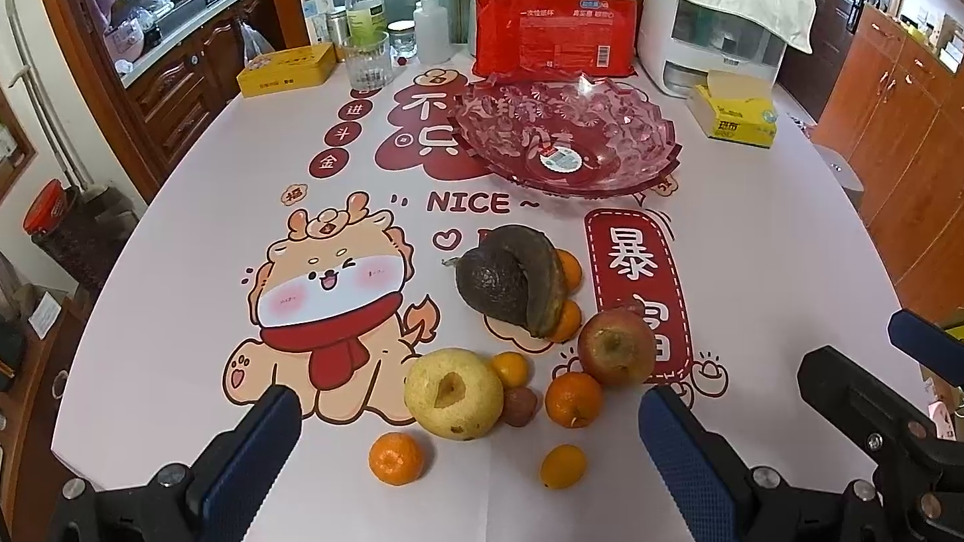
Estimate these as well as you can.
Operator: Sweeping sideways from the photo's centre, which direction gets you to the edge without ever passing the yellow tissue box at (734,117), right or left?
Robot: Left.
Operator: To get rid of the part of the yellow tin at (286,70) with a single half-width crop, which side should I cut away, right or left?
Robot: Left.
Operator: Viewing this image upside down (turned, not mirrored), which side of the yellow pear is the red apple on, left or right?
Robot: Left.
